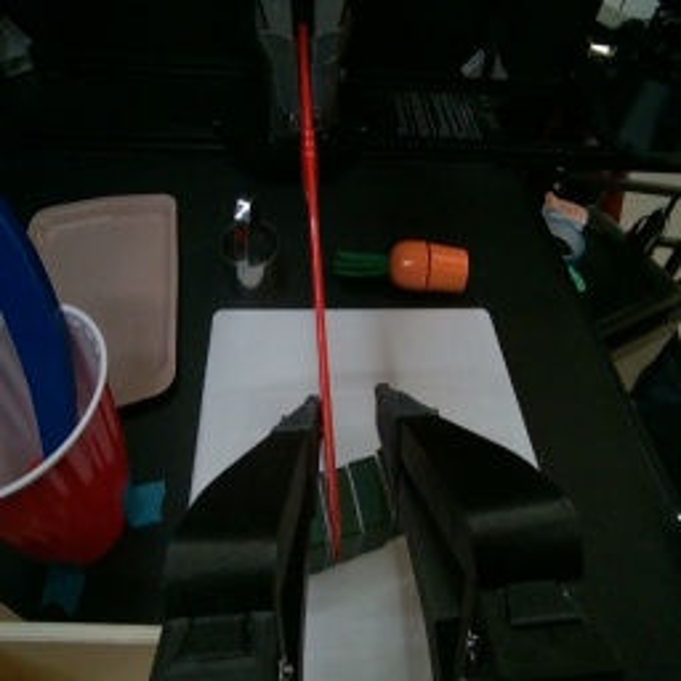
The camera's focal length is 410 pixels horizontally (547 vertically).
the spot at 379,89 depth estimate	713 mm
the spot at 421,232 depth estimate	488 mm
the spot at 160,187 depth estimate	491 mm
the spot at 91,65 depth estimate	636 mm
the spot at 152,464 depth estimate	313 mm
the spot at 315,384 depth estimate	360 mm
